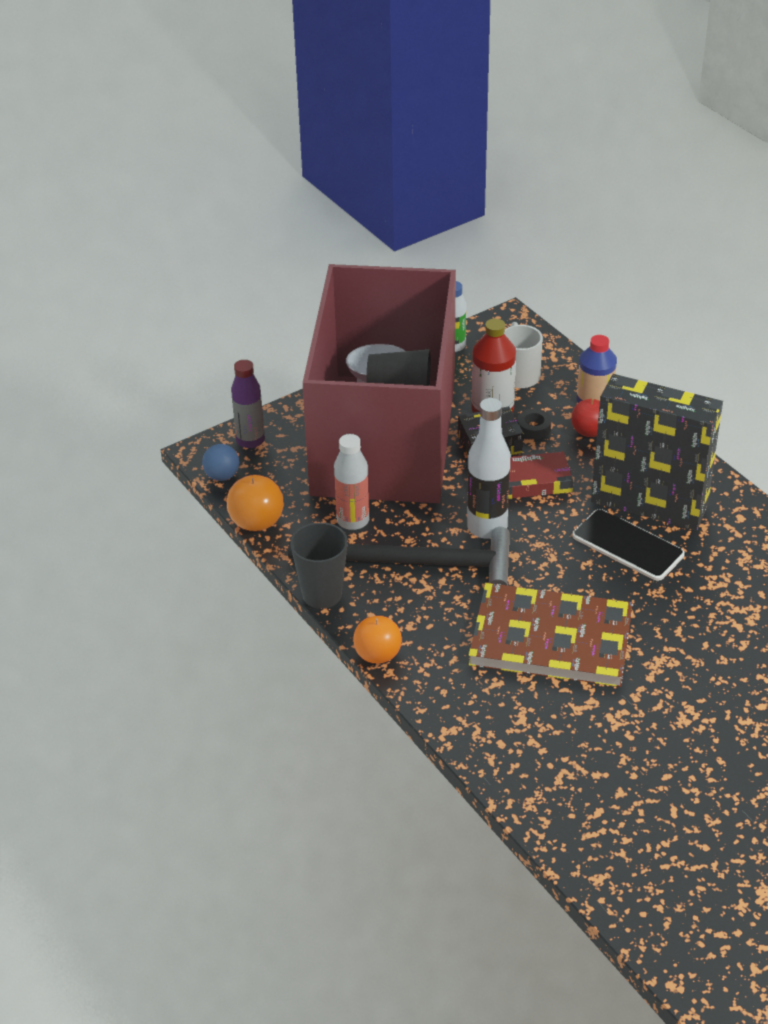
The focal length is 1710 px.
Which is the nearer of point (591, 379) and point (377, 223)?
point (591, 379)

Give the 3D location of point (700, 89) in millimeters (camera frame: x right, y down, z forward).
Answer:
(871, -1162, 4702)

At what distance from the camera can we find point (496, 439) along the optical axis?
2.426 meters

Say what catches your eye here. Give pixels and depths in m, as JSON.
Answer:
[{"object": "book", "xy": [551, 634], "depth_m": 2.363}, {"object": "box", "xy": [655, 451], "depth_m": 2.473}]

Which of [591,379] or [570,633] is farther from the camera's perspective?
[591,379]

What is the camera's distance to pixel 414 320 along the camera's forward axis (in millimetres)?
2729

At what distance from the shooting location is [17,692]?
125.31 inches

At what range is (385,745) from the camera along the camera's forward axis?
307.4 centimetres

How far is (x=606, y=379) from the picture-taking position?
8.881ft

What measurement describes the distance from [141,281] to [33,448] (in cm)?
64.1

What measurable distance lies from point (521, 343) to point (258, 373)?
118.0 cm

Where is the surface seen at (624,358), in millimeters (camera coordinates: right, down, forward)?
(548, -350, 3892)

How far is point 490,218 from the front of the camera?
432.5 centimetres

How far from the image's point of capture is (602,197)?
4387mm

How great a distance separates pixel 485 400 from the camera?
2.408m

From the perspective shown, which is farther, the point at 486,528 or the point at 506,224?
the point at 506,224

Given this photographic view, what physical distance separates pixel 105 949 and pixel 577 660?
984 millimetres

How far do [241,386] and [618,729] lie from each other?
799 millimetres
